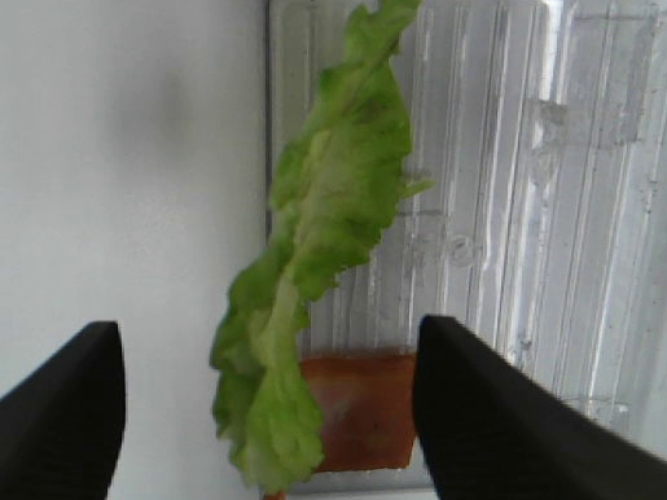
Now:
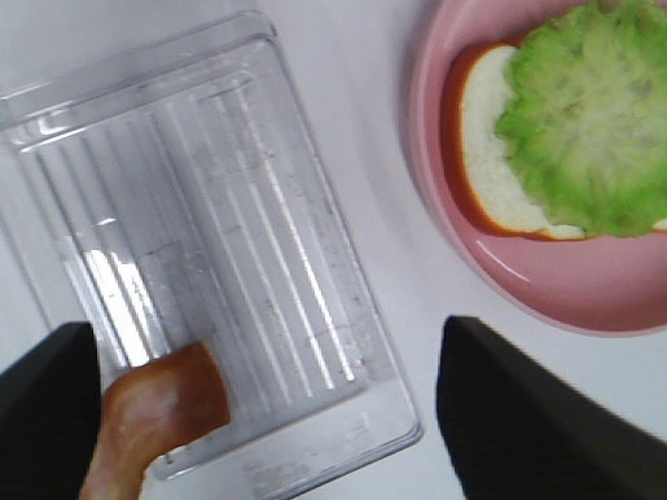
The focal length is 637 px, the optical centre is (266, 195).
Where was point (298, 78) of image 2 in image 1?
out of view
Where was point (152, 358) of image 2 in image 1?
[339, 350]
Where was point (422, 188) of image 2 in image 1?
out of view
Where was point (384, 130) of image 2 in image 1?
out of view
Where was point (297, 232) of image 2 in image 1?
[613, 262]
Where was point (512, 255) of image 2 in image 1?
out of view
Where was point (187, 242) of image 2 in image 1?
[458, 219]
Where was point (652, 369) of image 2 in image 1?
out of view
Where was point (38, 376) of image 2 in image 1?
on the gripper
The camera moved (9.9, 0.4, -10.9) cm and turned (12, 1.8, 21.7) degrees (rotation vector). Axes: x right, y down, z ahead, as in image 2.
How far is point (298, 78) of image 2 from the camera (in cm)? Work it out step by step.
Match in image 1: out of view, so can't triangulate
Estimated depth: about 31.3 cm
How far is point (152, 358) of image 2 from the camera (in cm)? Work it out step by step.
Match in image 1: (339, 350)
Lens distortion: small
Without the rotation = (339, 350) rotated by (-12, -1.8, -21.7) degrees = (405, 459)
Disparity in x = 405 - 152 = 253 px
Pixels from centre = 405 - 266 = 139 px
Depth = (focal length * move right - pixels from centre * move ahead) / disparity = (637 * 9.9 - 139 * (-10.9)) / 253 = (6306.3 - (-1515.1)) / 253 = 7821.4 / 253 = 30.9 cm
